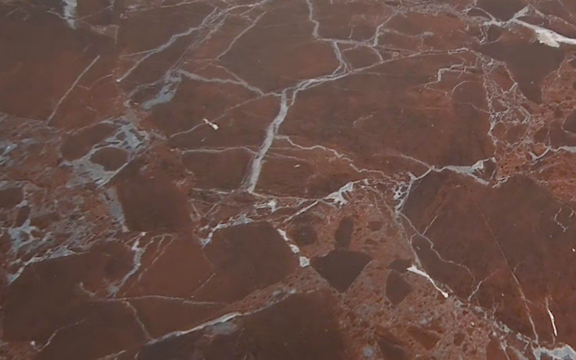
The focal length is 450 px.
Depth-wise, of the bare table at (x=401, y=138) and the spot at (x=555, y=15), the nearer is the bare table at (x=401, y=138).
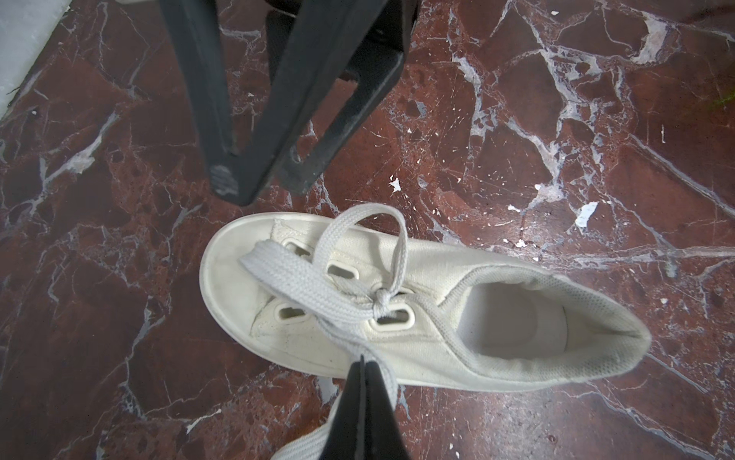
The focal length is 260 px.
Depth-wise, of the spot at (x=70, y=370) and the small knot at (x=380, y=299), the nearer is the small knot at (x=380, y=299).
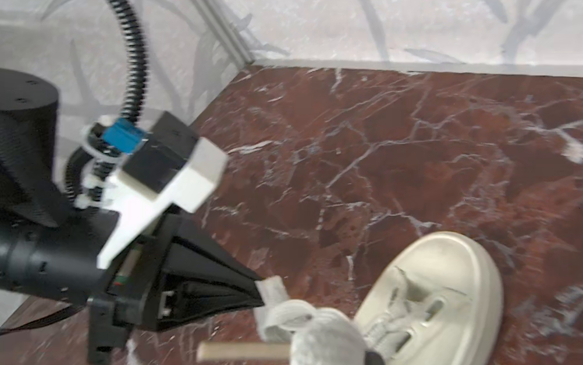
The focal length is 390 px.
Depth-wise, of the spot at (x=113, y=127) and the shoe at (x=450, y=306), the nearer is the spot at (x=113, y=127).
